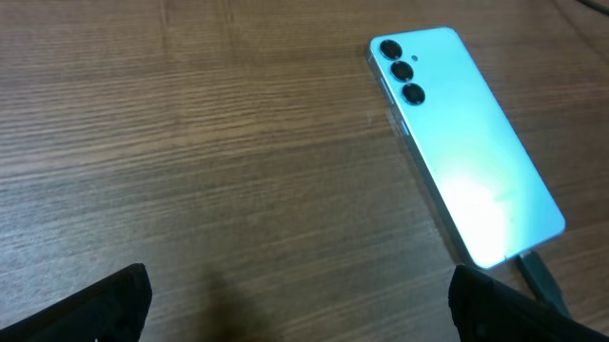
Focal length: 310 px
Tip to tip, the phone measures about 146 mm.
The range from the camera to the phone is 170 mm.
